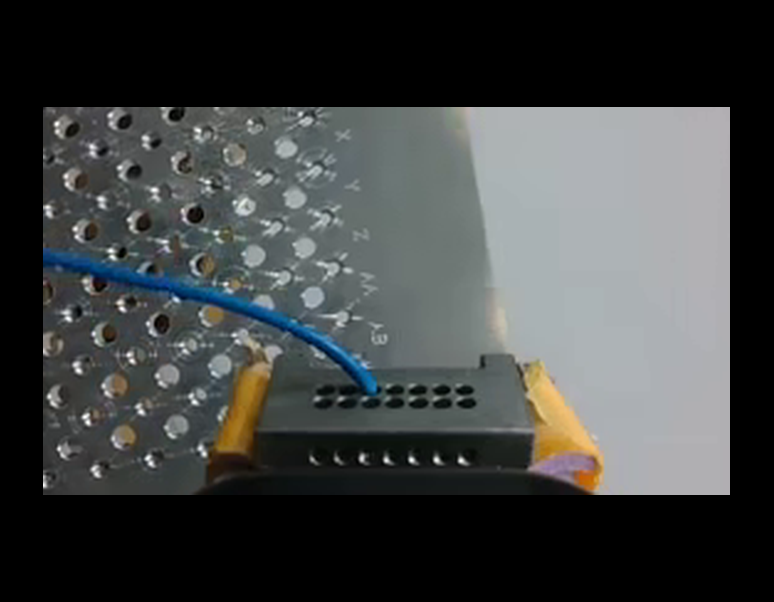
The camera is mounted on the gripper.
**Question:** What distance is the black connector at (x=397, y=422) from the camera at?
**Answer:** About 10.7 cm.

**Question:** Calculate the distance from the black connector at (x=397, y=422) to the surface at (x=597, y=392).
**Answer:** Straight line: 23.0 cm.

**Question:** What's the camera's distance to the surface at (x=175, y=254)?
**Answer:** It's about 28.6 cm away.

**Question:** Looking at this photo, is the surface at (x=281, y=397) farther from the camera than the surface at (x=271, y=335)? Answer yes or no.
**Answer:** no

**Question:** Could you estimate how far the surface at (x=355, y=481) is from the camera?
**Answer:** Close to 8.3 cm.

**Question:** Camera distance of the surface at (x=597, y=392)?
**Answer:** That's 31.8 cm.

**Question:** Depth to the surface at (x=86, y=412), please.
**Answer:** 28.3 cm.

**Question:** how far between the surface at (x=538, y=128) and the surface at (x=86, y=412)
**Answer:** ~21.2 cm

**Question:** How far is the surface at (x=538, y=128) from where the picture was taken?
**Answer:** Maybe 30.8 cm.

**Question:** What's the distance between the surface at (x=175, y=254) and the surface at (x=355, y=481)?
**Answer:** It comes to 22.0 cm.

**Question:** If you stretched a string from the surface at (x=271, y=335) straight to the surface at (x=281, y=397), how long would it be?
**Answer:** Close to 17.9 cm.

